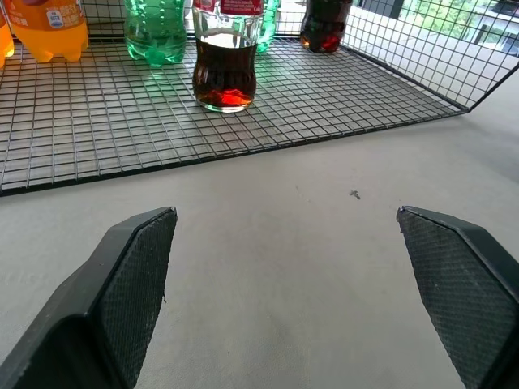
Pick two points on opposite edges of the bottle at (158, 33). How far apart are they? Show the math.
True span ~ 6.0 cm
Edge pixels: (125, 33), (186, 33)
Apparent span = 186 - 125 = 61 px
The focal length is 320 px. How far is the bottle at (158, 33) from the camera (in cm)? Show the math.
Distance = focal length * true span / apparent span = 320 * 6.0 / 61 = 31.5 cm
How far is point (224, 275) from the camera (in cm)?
15.0
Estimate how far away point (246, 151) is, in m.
0.23
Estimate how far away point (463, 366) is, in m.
0.07
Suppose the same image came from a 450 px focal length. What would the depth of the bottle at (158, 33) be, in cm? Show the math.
Distance = focal length * true span / apparent span = 450 * 6.0 / 61 = 44.3 cm
